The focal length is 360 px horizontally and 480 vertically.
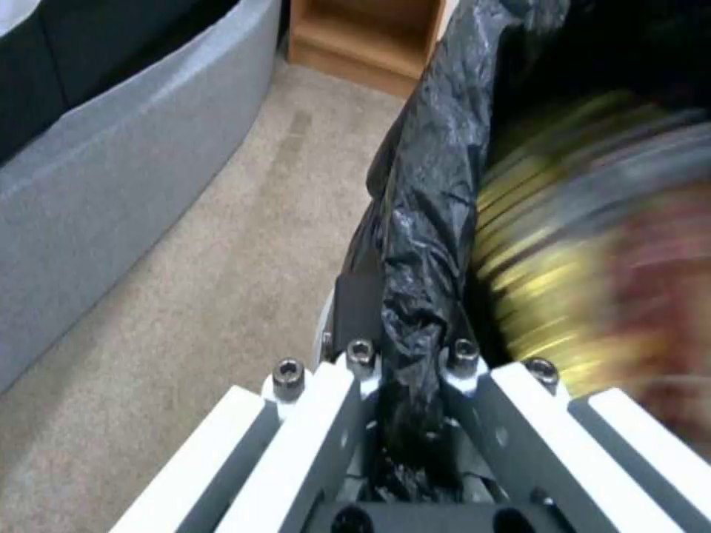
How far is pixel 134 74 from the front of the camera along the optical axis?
483 mm

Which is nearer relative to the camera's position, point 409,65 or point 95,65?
point 95,65

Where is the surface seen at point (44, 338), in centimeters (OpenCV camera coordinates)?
(-37.1, 6.7, 43.0)

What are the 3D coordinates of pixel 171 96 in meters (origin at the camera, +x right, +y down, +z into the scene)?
(-0.258, -0.177, 0.509)

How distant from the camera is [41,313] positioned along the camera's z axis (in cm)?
41.7

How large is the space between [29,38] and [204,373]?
0.322 metres

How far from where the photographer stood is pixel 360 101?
97.5 cm

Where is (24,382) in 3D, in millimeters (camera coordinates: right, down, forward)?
(-384, 104, 420)

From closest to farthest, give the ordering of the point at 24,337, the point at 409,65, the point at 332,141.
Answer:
1. the point at 24,337
2. the point at 332,141
3. the point at 409,65

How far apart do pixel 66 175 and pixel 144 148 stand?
0.365ft

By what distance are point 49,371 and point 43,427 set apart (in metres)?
0.056

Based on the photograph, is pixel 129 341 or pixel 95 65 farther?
pixel 129 341

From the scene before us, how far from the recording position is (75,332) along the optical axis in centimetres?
46.9

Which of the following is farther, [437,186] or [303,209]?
[303,209]

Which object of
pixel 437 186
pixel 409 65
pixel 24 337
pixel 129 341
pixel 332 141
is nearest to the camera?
pixel 437 186

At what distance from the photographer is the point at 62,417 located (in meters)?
0.411

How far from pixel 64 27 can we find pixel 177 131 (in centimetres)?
17.4

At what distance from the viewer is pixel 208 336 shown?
1.676 ft

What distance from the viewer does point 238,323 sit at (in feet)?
1.750

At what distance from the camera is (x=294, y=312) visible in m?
0.565

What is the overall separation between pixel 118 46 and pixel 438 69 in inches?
18.82

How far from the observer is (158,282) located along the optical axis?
21.35 inches

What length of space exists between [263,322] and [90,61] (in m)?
0.319
